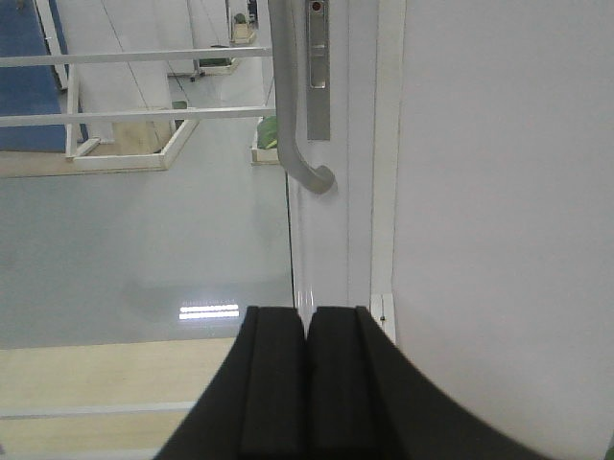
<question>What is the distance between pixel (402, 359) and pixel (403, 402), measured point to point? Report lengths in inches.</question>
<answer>My estimate is 0.6 inches.</answer>
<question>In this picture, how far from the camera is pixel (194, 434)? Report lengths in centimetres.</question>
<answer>Its depth is about 7.2 centimetres.</answer>
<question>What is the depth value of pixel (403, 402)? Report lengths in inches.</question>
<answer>Around 3.1 inches.</answer>
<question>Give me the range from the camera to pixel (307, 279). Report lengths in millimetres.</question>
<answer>Roughly 642 millimetres from the viewpoint.</answer>
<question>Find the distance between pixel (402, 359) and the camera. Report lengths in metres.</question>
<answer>It's roughly 0.092 metres from the lens.</answer>
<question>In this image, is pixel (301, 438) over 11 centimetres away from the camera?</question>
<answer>no</answer>
